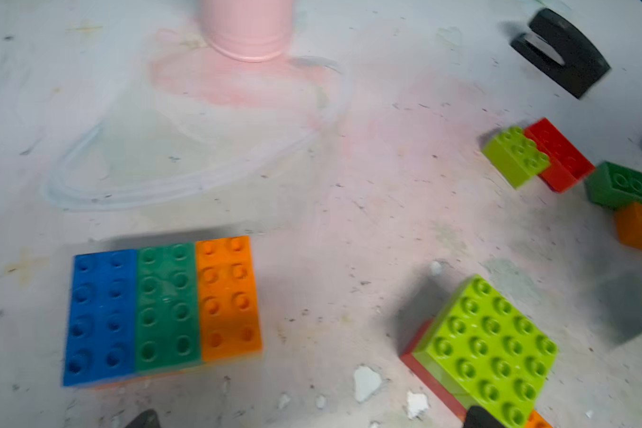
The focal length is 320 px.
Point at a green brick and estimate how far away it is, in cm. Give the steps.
Location: (484, 350)
Edges: (456, 398), (527, 318)
Span in the image = √((527 − 456)² + (398 − 318)²) = 107 px
True span ≈ 6.5 cm
Distance from the camera = focal length × true span ÷ span in the image = 320 × 6.5 ÷ 107 = 19.4 cm
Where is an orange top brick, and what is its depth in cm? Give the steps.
Location: (229, 309)
Edges: (219, 239), (232, 357)
Span in the image = √((232 − 219)² + (357 − 239)²) = 119 px
True span ≈ 6.3 cm
Distance from the camera = focal length × true span ÷ span in the image = 320 × 6.3 ÷ 119 = 16.9 cm
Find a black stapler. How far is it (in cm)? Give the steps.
Location: (585, 66)
Edges: (528, 24), (595, 81)
Span in the image = √((595 − 528)² + (81 − 24)²) = 88 px
True span ≈ 9.4 cm
Distance from the camera = focal length × true span ÷ span in the image = 320 × 9.4 ÷ 88 = 34.2 cm
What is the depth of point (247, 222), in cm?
24.0
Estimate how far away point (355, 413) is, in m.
0.20
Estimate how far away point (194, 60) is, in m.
0.30
